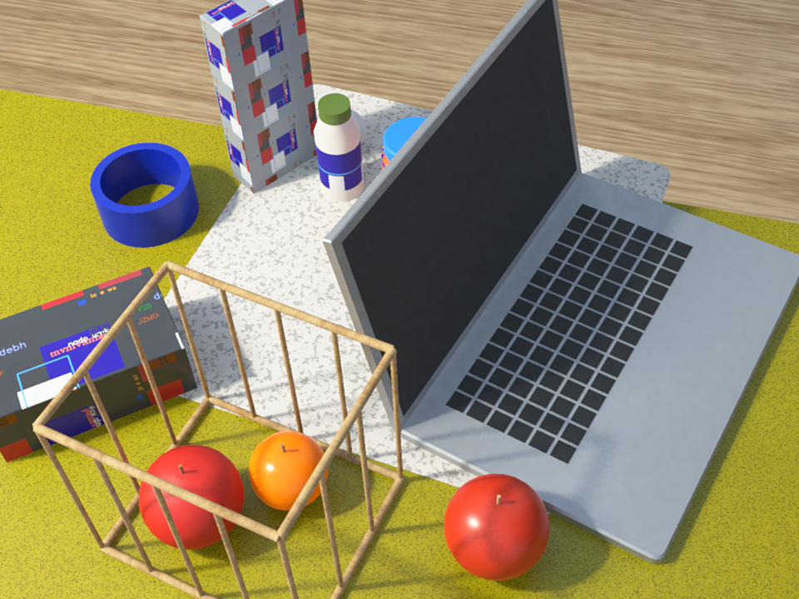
Input: If I'm looking through this camera, how far away is the box near x=262, y=86? Answer in mm. No need to be exact.
Output: 986
Input: Say whether the laptop near x=553, y=303 is located less than 400mm from the camera that shot this.
Output: no
Input: The laptop near x=553, y=303 to the bottle near x=338, y=149, how far? Answer in mm. No need to be exact.
Output: 245
Input: Report the depth value at the bottle near x=338, y=149. Answer in mm. No need to be exact.
Output: 1002
